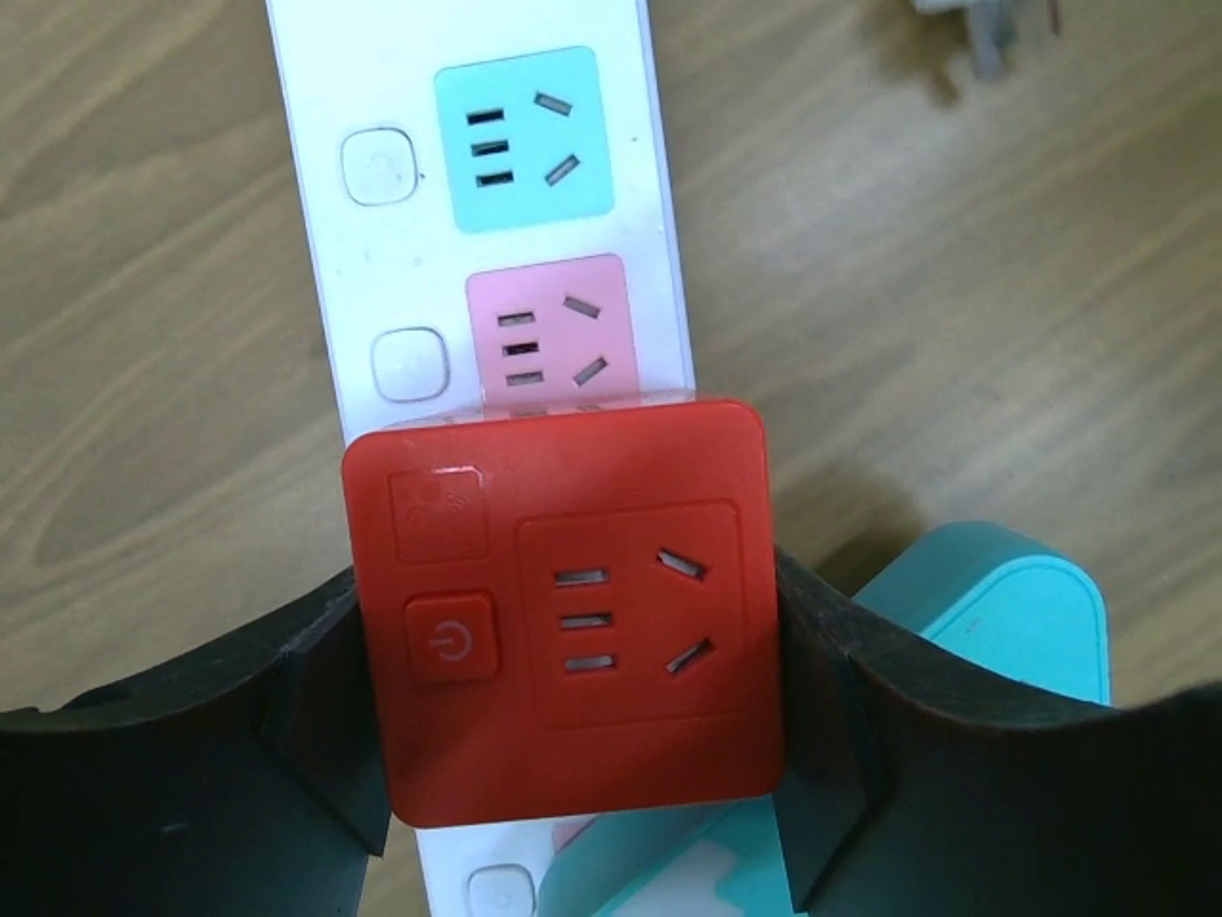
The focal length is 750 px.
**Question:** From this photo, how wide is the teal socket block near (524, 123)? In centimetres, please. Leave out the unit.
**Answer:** 3.3

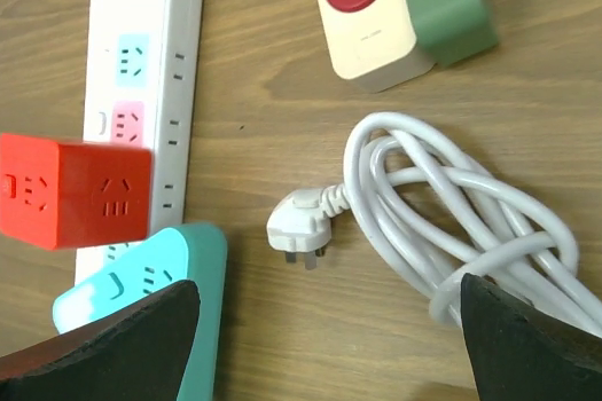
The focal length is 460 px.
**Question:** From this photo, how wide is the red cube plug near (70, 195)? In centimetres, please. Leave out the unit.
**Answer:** 5.7

